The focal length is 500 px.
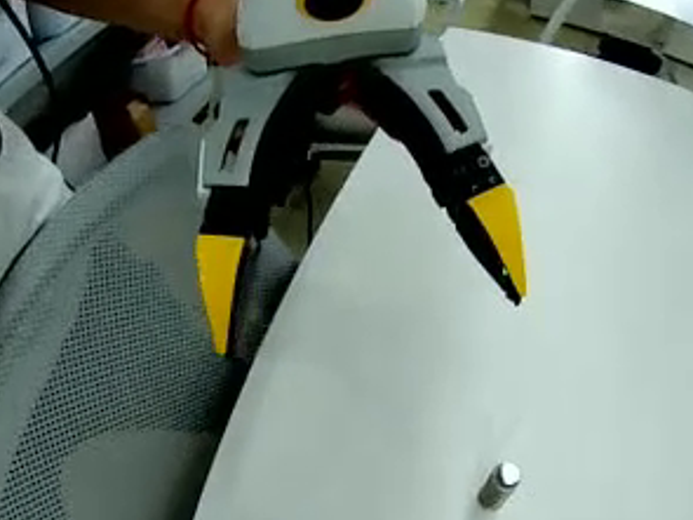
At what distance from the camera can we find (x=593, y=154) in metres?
0.476

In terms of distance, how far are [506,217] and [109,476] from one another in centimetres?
28.0

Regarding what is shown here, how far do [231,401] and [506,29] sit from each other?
104.66 inches

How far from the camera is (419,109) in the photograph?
21.1 cm

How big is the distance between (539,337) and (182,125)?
0.971 feet

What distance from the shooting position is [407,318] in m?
0.356

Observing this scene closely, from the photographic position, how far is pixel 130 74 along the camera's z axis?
1.662 metres

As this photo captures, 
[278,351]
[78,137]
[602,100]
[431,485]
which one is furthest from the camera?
[78,137]

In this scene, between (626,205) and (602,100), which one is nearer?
(626,205)

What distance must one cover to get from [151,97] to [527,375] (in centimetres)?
182.8

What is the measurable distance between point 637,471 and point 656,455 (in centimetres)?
2.1

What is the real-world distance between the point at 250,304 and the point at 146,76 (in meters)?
1.639

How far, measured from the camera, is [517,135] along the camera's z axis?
0.498m

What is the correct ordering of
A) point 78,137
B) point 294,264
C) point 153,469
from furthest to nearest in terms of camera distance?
point 78,137
point 294,264
point 153,469

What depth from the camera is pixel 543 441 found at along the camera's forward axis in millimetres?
285

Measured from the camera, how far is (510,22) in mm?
2513

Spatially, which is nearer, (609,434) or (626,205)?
(609,434)

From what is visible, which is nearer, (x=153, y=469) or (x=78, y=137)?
(x=153, y=469)

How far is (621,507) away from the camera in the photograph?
0.248m

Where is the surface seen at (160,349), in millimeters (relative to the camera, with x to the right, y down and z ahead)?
(-130, 53, 324)

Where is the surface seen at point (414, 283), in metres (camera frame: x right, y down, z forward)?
(0.052, 0.018, 0.377)

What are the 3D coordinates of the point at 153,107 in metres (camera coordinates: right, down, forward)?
(-0.758, -0.622, 1.774)

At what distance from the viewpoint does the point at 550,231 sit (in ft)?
1.324
